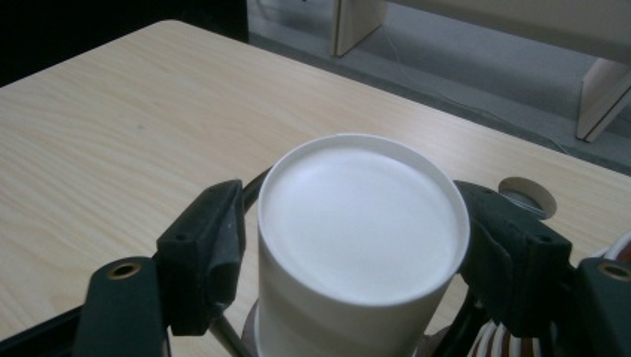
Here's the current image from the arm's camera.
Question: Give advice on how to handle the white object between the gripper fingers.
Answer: Grip it gently around its sides so that it doesn't get crushed or dented.

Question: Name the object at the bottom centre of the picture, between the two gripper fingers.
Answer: an upside-down white cup

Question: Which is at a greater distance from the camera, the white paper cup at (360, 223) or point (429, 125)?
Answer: point (429, 125)

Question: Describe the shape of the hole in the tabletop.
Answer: round

